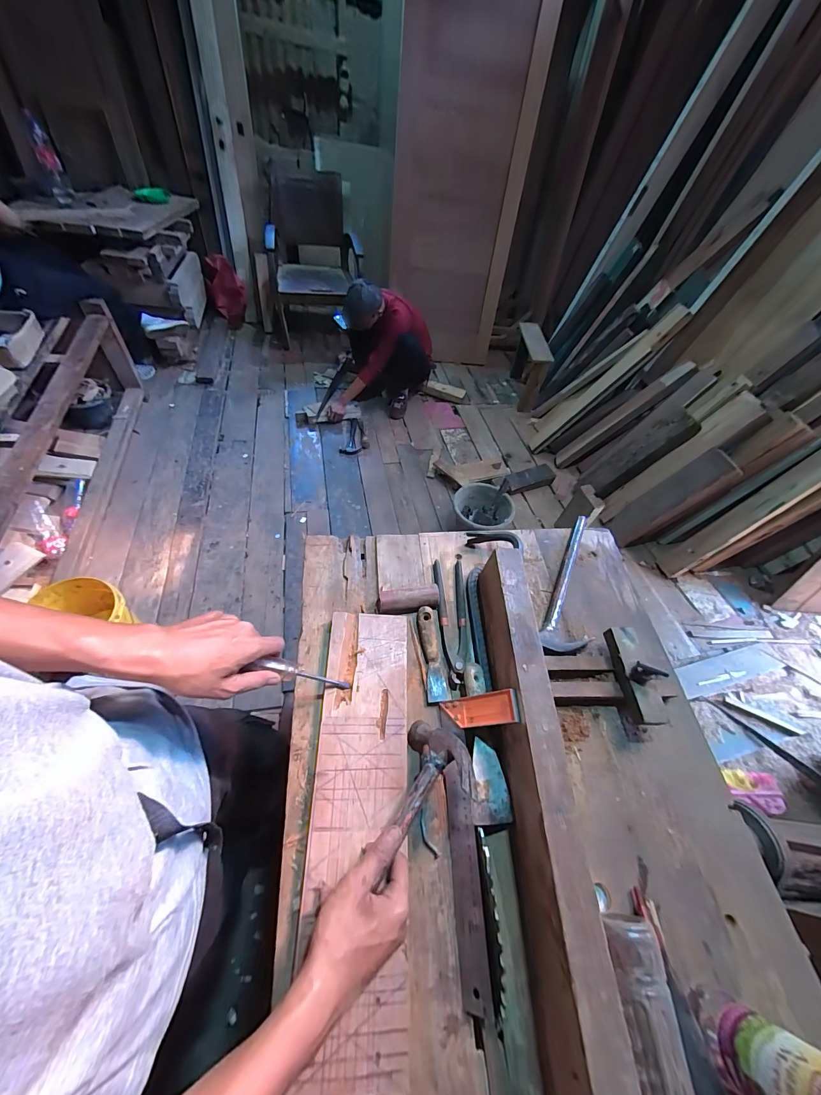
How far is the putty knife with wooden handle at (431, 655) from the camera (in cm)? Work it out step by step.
Edges: (426, 606), (439, 703)
Real size ≈ 15.8 cm
Apparent size = √((439 - 426)² + (703 - 606)²) = 98 px
Focal length ≈ 360 px
Depth = focal length × real size / apparent size = 360 × 15.8 / 98 = 58.0 cm
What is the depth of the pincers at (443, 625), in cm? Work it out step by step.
Edges: (434, 560), (458, 690)
Real size ≈ 22.5 cm
Apparent size = √((458 - 434)² + (690 - 560)²) = 132 px
Depth = focal length × real size / apparent size = 360 × 22.5 / 132 = 61.4 cm
